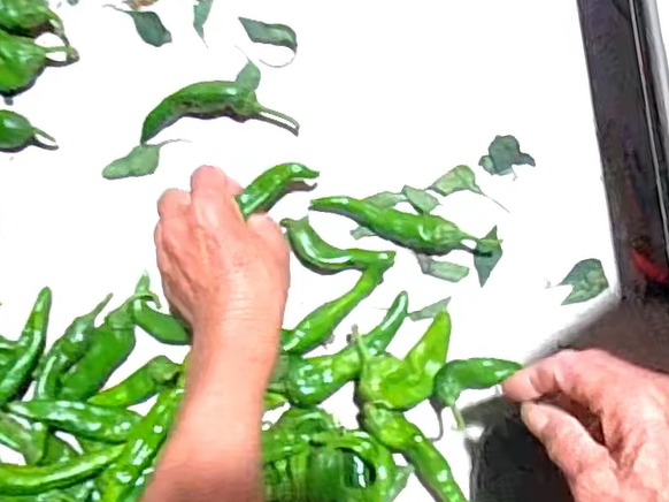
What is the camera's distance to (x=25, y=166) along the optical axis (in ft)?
1.763

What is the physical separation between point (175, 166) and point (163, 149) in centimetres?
1.7

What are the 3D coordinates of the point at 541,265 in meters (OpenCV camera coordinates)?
(0.146, 0.010, 0.495)

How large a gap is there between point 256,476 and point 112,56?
343 millimetres

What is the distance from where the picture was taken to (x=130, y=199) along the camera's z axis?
0.521 meters

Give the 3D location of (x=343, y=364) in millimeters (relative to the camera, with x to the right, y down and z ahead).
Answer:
(6, 78, 484)

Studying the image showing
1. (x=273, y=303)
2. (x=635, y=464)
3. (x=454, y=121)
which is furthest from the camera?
(x=454, y=121)

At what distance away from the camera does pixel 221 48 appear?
0.518 m

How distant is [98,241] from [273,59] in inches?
7.41

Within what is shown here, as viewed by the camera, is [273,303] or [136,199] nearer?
[273,303]

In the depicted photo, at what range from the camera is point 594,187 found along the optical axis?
493mm

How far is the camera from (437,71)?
518 millimetres

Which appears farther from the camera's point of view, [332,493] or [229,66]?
[229,66]

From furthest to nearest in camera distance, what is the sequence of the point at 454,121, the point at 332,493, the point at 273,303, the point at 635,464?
the point at 454,121, the point at 332,493, the point at 273,303, the point at 635,464

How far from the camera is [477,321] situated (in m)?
0.497

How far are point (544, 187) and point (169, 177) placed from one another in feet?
0.879

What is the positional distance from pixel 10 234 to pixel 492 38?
0.391 meters

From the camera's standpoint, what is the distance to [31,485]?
467 millimetres

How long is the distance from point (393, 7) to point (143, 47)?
18.9 cm

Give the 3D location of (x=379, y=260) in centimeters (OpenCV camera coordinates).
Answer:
(3.1, 0.7, 47.7)

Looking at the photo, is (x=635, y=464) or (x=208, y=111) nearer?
(x=635, y=464)

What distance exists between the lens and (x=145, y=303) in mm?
512

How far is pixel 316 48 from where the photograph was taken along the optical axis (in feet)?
1.708
